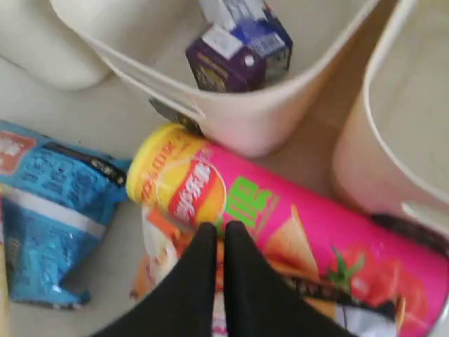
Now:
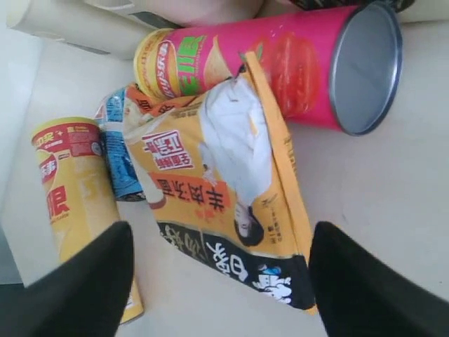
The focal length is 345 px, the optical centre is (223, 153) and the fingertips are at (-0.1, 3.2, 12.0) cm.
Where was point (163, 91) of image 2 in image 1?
[174, 211]
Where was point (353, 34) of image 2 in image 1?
out of view
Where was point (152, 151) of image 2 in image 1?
out of view
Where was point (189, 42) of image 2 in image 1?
[251, 189]
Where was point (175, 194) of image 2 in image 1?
out of view
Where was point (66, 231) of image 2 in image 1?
out of view
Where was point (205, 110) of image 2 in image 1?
out of view
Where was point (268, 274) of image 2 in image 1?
out of view
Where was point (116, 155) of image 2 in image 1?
[46, 255]
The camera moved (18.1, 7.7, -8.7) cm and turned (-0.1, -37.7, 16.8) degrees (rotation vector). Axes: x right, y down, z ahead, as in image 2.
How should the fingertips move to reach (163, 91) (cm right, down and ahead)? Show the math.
In image 1: (174, 211)
Lens distortion: small
Corrected for the turn = (174, 211) rotated by (0.1, 37.7, -16.8) degrees = (439, 195)
Disparity in x = 439 − 163 = 276 px
Pixels from centre = 439 − 223 = 216 px
Depth = (focal length × move right − pixels from centre × move ahead) ÷ disparity = (345 × 18.1 − 216 × (-8.7)) ÷ 276 = (6244.5 − (-1879.2)) ÷ 276 = 8123.7 ÷ 276 = 29.4 cm
Right of the camera = (x − centre x) × depth ÷ focal length = (163 − 223) × 29.4 ÷ 345 = -5.1 cm
Down from the camera = (y − centre y) × depth ÷ focal length = (91 − 153) × 29.4 ÷ 345 = -5.3 cm
Offset = (right, down, depth) − fingertips = (-5.1, -5.3, 29.4) − (-0.1, 3.2, 12.0) = (-5.0, -8.5, 17.4) cm
Between the fingers? no
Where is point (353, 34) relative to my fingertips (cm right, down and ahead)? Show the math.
In image 1: out of view, so can't triangulate
Depth by eye ≈ 16.3 cm
Right of the camera = (x − centre x) × depth ÷ focal length = (353 − 223) × 16.3 ÷ 345 = 6.1 cm
Down from the camera = (y − centre y) × depth ÷ focal length = (34 − 153) × 16.3 ÷ 345 = -5.6 cm
Offset = (right, down, depth) − fingertips = (6.1, -5.6, 16.3) − (-0.1, 3.2, 12.0) = (6.2, -8.8, 4.3) cm
Between the fingers? no
